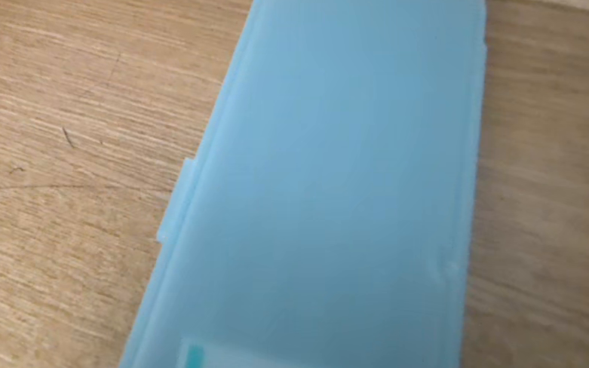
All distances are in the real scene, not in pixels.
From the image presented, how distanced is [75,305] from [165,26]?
0.351 ft

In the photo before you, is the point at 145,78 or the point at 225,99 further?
the point at 145,78

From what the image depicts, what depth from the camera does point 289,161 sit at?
5.86 inches

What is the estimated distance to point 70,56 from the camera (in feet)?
0.59

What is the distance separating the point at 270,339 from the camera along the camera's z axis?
12.2 centimetres

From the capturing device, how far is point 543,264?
0.526 feet

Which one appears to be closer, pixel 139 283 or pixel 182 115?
pixel 139 283

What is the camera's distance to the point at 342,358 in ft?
0.40

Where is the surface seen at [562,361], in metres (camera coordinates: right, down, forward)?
(0.065, 0.042, 0.147)

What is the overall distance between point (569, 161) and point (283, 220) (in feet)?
0.31

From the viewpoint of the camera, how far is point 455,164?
15.5 cm

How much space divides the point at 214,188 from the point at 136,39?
0.262 feet

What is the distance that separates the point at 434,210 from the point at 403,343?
0.118ft

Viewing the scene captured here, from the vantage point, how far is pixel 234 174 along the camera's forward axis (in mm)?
145

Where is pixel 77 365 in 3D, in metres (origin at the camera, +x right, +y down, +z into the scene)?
(-0.059, 0.046, 0.127)

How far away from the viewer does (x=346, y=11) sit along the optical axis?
7.10 inches

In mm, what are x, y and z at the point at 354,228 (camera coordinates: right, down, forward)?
(14, 11, 140)

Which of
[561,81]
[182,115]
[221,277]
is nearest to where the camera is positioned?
[221,277]

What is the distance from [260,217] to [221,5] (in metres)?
0.10

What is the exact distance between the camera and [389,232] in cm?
14.1

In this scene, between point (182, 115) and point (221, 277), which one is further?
point (182, 115)

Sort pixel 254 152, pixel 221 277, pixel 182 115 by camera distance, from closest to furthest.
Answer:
pixel 221 277
pixel 254 152
pixel 182 115

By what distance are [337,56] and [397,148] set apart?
3.6 cm
